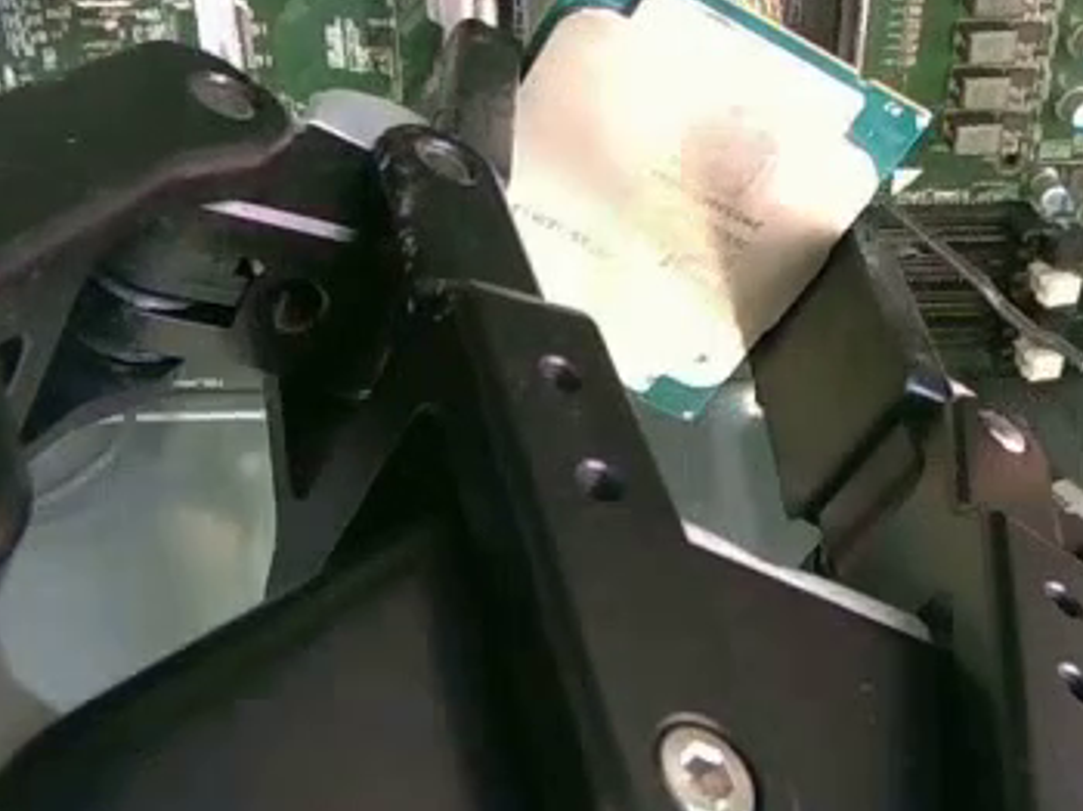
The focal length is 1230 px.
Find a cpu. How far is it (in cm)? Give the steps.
Position in the image: (691, 208)
Edge pixels: (517, 97), (817, 270)
Apparent span = √((817 - 517)² + (270 - 97)²) = 346 px
Physical span ≈ 4.2 cm
Depth = focal length · physical span / apparent span = 1230 · 4.2 / 346 = 14.9 cm
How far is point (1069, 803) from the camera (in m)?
0.074
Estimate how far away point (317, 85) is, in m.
0.262
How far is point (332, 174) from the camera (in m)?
0.113
